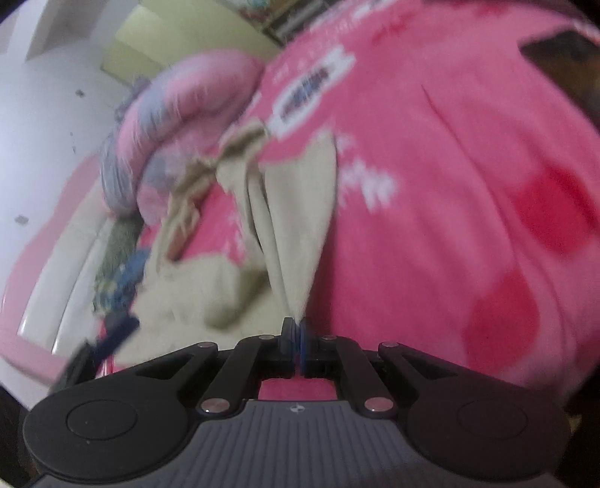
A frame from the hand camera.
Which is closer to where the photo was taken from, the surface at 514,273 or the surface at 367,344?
The surface at 514,273.

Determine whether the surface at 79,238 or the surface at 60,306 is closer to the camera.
The surface at 60,306.

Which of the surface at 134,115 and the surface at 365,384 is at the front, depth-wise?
The surface at 365,384.

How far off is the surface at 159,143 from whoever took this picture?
~0.818 m.

